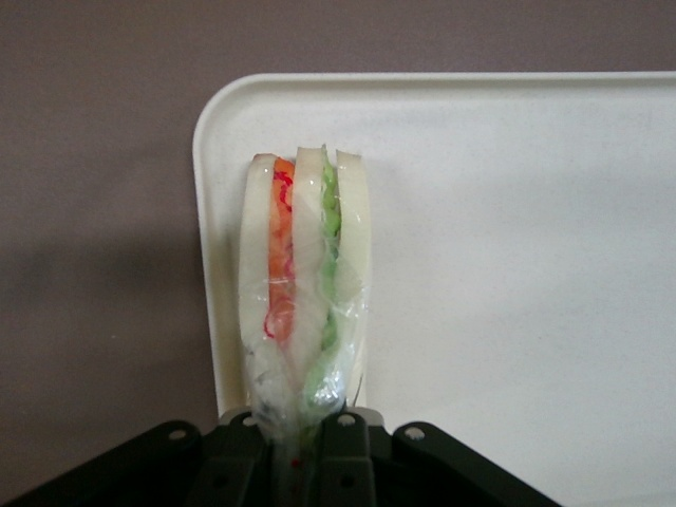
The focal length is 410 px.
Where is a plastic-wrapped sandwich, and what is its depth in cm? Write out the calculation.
Location: (306, 217)
Edges: (239, 294), (368, 294)
Size in pixels = 368 - 239 = 129 px
Actual size ~ 4.2 cm
Depth = focal length * actual size / size in pixels = 410 * 4.2 / 129 = 13.3 cm
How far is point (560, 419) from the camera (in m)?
0.243
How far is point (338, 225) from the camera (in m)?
0.143
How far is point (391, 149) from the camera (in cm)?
20.6
